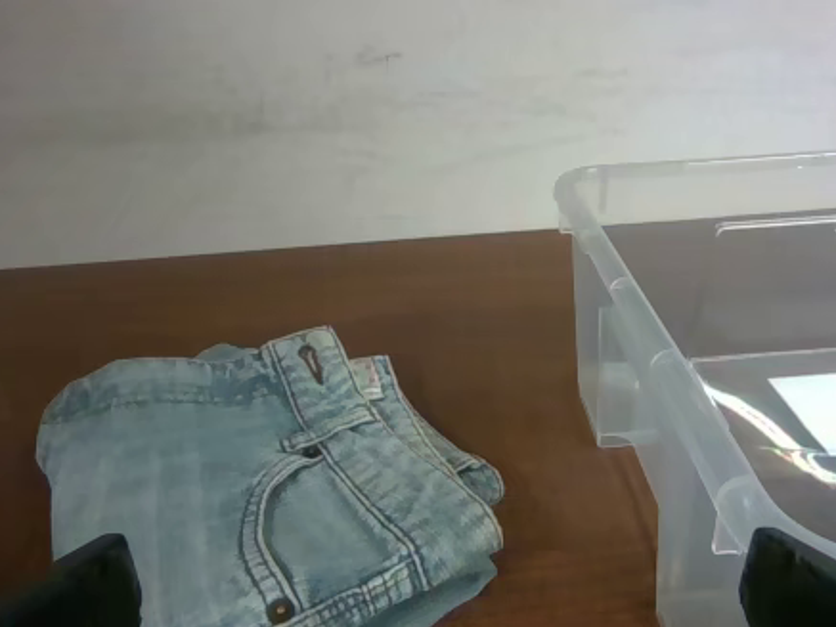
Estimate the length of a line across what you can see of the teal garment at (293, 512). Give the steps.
True span ~ 20.1 cm
Endpoints: (53, 552), (499, 478)
Apparent span = sqrt((499 - 53)**2 + (552 - 478)**2) = 452 px
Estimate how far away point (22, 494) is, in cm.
35.5
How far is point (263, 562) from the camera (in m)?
0.241
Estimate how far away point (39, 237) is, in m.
0.608
